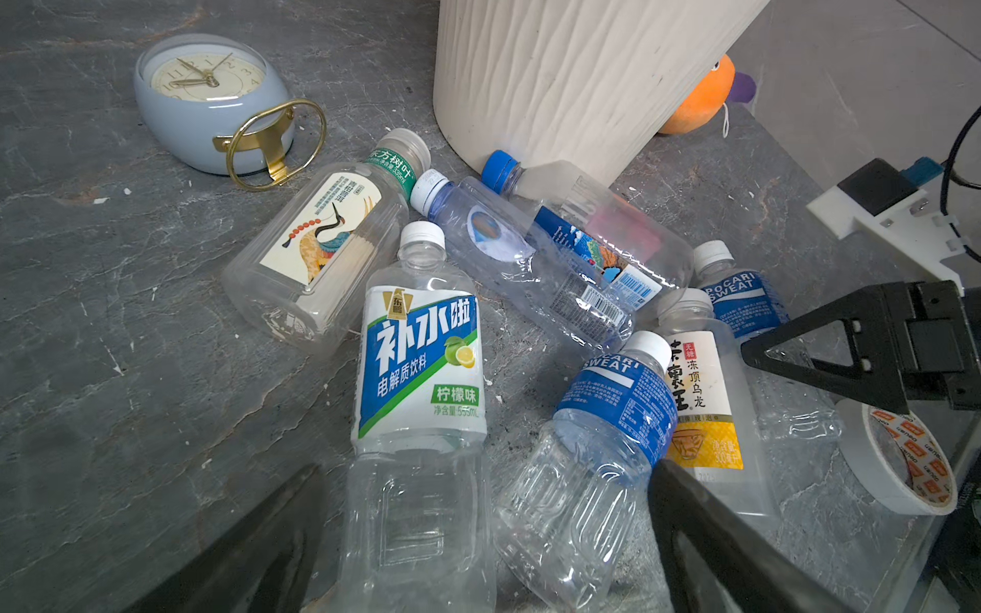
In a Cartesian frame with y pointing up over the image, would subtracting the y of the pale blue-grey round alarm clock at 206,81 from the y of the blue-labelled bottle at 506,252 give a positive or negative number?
negative
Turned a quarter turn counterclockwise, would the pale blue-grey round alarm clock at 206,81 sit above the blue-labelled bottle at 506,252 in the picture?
no
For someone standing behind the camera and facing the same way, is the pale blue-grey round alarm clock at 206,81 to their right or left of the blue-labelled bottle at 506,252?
left
